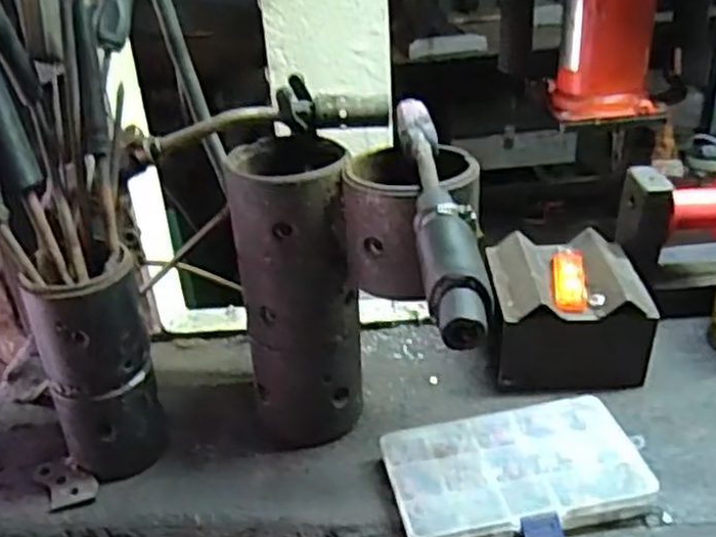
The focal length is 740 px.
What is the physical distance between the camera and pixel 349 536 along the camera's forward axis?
1.727 feet

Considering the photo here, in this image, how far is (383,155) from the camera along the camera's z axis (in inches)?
20.97

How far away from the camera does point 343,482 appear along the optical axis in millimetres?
563

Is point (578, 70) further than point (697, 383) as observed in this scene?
Yes

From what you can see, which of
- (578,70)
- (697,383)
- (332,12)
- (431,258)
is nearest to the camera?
(431,258)

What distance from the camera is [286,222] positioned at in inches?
19.78

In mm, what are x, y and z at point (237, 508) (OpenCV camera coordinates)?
(-91, 182, 546)

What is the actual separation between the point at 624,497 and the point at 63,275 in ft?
1.394

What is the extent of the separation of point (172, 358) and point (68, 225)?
215mm

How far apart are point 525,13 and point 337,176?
1.675 ft

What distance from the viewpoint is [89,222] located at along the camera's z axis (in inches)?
21.22

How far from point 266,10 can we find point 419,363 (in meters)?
0.389

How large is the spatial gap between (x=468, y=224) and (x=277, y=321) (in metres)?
0.206

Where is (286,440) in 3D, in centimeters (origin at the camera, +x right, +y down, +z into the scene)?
(-5.9, 14.1, 59.6)

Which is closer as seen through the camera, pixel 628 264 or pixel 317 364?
pixel 317 364

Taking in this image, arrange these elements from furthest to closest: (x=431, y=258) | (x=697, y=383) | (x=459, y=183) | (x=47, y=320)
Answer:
(x=697, y=383) → (x=47, y=320) → (x=459, y=183) → (x=431, y=258)

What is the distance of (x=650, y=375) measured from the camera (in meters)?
0.650

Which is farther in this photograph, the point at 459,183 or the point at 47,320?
the point at 47,320

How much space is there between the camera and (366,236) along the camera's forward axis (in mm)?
488

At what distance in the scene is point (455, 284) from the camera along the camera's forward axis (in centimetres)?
33.7

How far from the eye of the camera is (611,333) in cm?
61.5

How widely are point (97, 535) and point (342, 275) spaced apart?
0.271 metres

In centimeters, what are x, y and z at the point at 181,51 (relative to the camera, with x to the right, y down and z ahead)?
(-15.1, -18.5, 62.3)
